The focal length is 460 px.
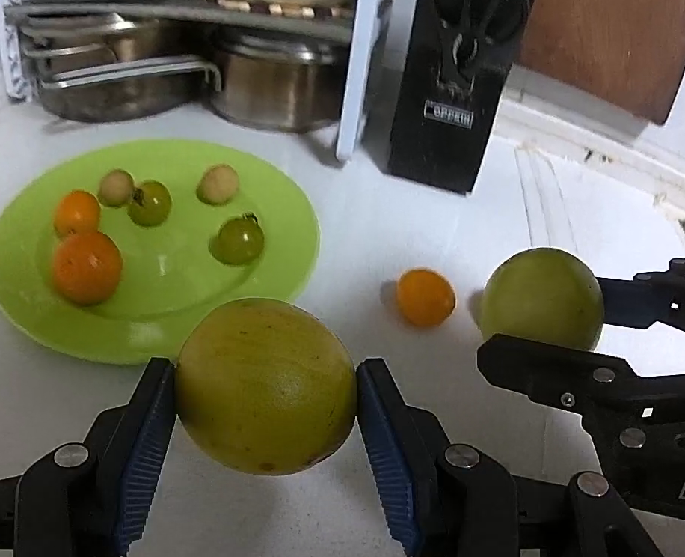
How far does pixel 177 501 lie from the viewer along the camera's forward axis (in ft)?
0.574

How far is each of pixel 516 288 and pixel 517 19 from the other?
23.3 cm

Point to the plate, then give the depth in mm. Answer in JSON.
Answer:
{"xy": [271, 193], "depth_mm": 325}

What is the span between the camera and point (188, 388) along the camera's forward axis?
106mm

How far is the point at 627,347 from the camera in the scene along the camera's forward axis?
30.0 centimetres

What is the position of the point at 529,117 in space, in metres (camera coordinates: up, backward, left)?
(0.189, -0.507, -0.234)

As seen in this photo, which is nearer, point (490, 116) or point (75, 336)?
point (75, 336)

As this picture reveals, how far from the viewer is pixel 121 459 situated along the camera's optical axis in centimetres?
7.3

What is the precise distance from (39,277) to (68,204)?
2.09 inches

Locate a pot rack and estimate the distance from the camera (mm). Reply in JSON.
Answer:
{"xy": [186, 10], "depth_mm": 312}

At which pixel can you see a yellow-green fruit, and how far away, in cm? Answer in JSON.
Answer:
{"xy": [268, 388], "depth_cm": 10.2}

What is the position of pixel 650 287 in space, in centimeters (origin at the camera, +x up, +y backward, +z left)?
(-0.5, -15.2, -12.3)

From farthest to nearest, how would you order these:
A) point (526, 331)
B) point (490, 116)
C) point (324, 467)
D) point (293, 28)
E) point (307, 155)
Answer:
point (307, 155), point (490, 116), point (293, 28), point (324, 467), point (526, 331)

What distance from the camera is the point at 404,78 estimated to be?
1.162ft

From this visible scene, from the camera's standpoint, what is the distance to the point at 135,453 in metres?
0.076

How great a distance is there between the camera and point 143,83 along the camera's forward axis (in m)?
0.383

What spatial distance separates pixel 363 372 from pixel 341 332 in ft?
0.493

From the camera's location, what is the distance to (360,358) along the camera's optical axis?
25.4cm

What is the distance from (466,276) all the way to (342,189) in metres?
0.125

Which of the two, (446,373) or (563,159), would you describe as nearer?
(446,373)

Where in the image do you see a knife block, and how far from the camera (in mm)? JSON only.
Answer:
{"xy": [466, 58], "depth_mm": 326}
